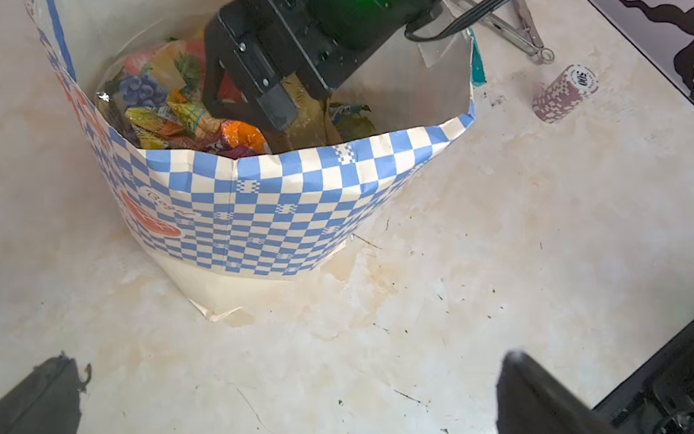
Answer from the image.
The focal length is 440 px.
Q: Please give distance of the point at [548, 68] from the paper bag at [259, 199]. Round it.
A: Around 56 cm.
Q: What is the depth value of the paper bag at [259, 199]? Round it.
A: Around 23 cm.
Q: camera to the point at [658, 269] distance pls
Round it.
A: Around 57 cm.
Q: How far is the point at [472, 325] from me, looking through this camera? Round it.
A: Around 49 cm.
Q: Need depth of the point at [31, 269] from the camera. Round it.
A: Around 40 cm.
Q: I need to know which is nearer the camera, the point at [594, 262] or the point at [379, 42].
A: The point at [379, 42].
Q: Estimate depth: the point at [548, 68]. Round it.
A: Around 64 cm.
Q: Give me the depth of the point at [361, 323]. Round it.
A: Around 47 cm.
